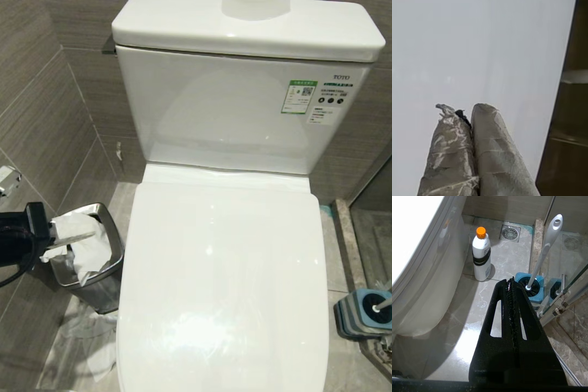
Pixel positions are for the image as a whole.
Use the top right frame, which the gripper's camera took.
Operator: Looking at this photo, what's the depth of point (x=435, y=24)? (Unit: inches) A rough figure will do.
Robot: 12 in.
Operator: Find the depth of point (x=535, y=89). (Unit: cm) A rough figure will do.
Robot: 50 cm.
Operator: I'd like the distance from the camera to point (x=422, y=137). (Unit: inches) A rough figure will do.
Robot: 12 in.
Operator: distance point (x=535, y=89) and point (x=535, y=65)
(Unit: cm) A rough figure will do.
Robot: 3 cm.
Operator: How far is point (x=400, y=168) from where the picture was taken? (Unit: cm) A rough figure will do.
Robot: 28 cm.
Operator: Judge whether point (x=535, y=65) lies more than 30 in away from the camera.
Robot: No.
